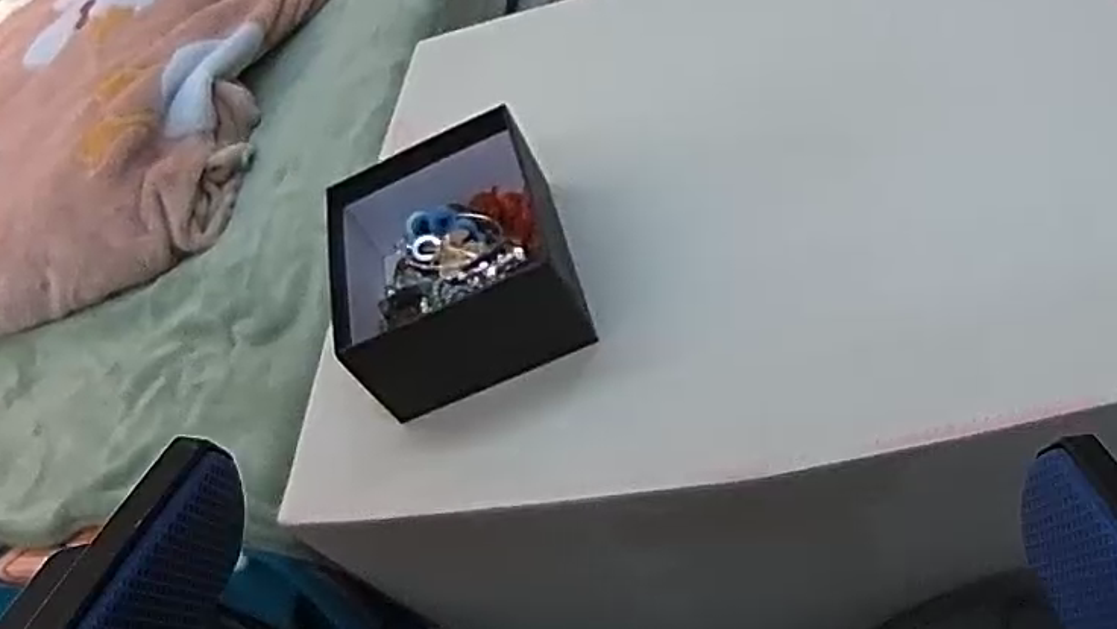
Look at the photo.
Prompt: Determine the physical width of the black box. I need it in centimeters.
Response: It's about 11.1 centimetres across.

